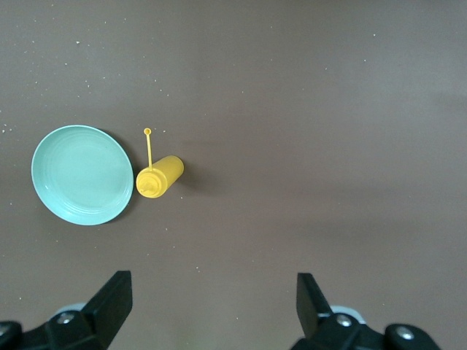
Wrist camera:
(1) Judging by the image, how wide do you think the plate near (82,173) is?
A: 12.2 centimeters
B: 31.6 centimeters
C: 19.6 centimeters
Solution: C
(2) Identify the one closer to the camera: the yellow squeeze bottle near (156,178) or the plate near (82,173).
A: the plate
B: the yellow squeeze bottle
Solution: B
